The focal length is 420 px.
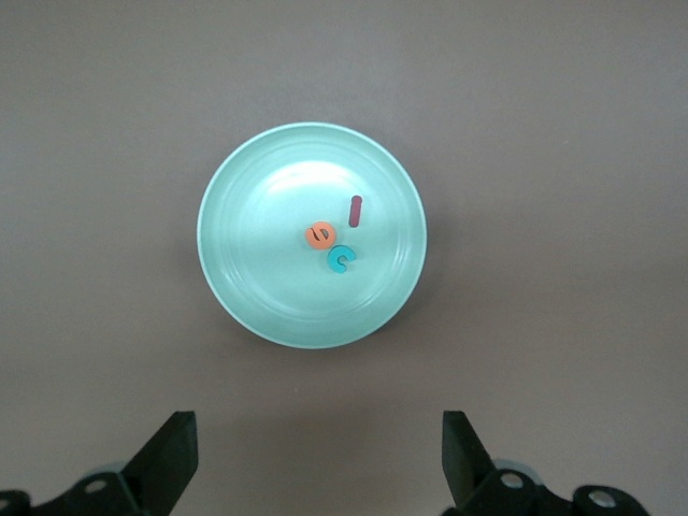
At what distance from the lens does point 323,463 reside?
0.435 m

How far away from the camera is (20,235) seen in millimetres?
374

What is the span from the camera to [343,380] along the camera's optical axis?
1.367ft

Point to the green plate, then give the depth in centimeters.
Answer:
[232,291], 37.6 centimeters

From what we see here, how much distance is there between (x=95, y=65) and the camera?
1.143 feet

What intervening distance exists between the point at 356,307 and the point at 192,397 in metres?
0.188

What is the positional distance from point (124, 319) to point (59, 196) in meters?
0.125

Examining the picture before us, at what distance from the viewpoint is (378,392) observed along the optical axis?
0.422m

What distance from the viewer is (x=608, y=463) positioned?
1.481 feet

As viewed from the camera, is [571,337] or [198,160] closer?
[198,160]

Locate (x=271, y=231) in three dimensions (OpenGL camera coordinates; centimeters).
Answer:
(-6.9, 2.8, -37.7)

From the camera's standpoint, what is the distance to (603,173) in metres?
0.387

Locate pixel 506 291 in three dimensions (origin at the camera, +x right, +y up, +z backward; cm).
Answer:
(15.6, -2.9, -40.6)

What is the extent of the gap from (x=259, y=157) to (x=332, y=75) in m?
0.095

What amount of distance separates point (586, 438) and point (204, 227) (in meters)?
0.447

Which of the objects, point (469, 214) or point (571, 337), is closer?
point (469, 214)

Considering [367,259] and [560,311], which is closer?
[367,259]

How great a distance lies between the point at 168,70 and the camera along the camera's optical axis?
1.154 ft
